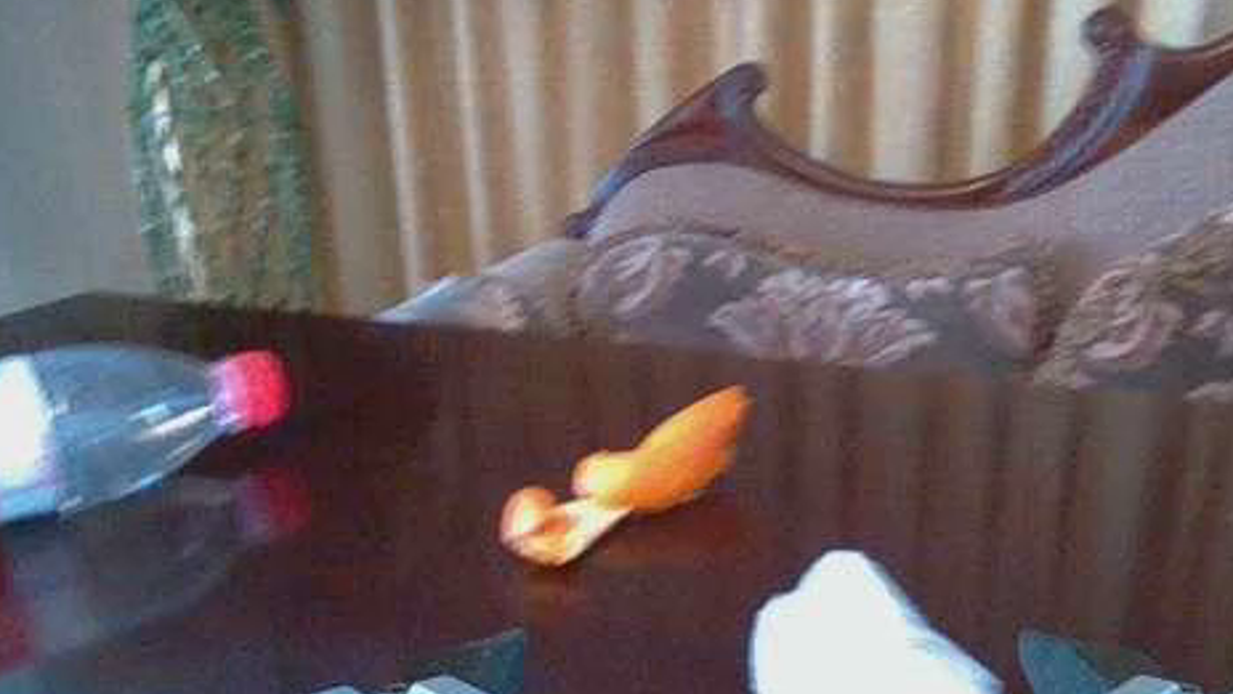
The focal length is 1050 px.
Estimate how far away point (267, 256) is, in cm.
216.6
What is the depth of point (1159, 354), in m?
1.318
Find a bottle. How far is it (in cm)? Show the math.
Location: (43, 442)
Endpoints: (67, 349), (93, 506)
Apparent size = √((93 - 67)² + (506 - 349)²) = 159 px
Actual size ≈ 6.3 cm
Depth = focal length × actual size / apparent size = 1050 × 6.3 / 159 = 41.6 cm
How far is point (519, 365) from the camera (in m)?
0.563
